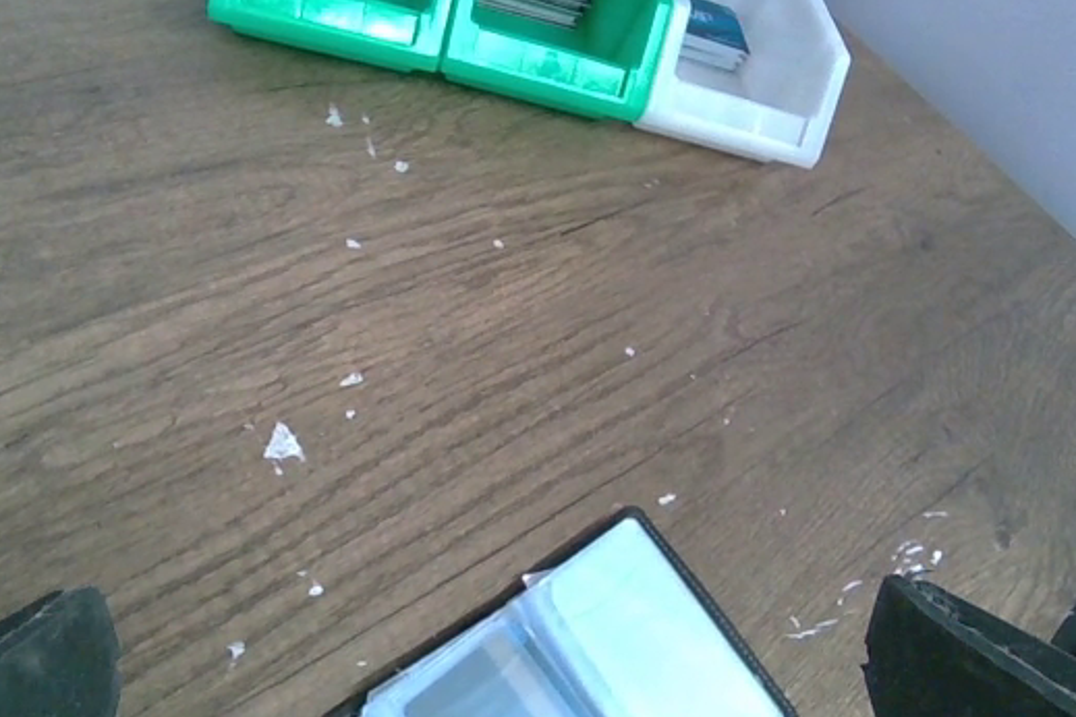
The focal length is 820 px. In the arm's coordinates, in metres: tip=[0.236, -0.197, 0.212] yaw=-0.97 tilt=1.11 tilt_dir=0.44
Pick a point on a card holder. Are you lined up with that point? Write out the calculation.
Card holder: at (596, 699)
Going straight down, the gripper lands: below the image
Offset right in the image ≈ 0.102 m
Offset up in the image ≈ 0.043 m
Image right, in the arm's axes = (cos(yaw), sin(yaw)) = (cos(-0.97), sin(-0.97)) = (0.565, -0.825)
Image up, in the arm's axes = (-sin(yaw), cos(yaw)) = (0.825, 0.565)
Move = offset right * image right + offset up * image up = 0.102 * (0.565, -0.825) + 0.043 * (0.825, 0.565) = (0.093, -0.060) m
Target = tip + move = (0.236, -0.197) + (0.093, -0.060) = (0.329, -0.257) m
Length of the move = sqrt(0.093^2 + (-0.060)^2) = 0.111 m
Lined up (within 0.02 m)? 0.111 >= 0.02, so no
